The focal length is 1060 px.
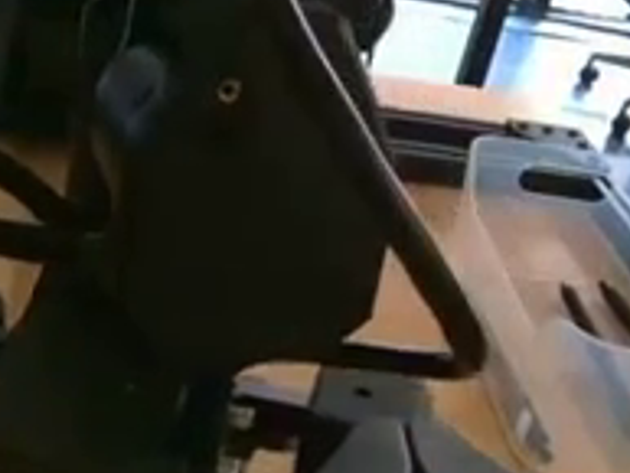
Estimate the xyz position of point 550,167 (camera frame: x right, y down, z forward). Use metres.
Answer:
(0.136, -0.039, 0.616)

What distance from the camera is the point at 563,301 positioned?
59.8 cm

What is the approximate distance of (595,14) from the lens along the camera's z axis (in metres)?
3.72

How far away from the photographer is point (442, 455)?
0.09 m

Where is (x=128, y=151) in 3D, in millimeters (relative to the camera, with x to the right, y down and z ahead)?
(-39, -17, 221)

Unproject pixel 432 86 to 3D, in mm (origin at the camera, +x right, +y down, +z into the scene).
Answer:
(91, -116, 830)

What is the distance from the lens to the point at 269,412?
0.27 m

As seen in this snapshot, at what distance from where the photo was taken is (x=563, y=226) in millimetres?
634

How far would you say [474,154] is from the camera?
592 millimetres

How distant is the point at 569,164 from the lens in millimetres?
622

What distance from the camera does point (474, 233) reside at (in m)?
0.56

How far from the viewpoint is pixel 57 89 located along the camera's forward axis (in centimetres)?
63.0
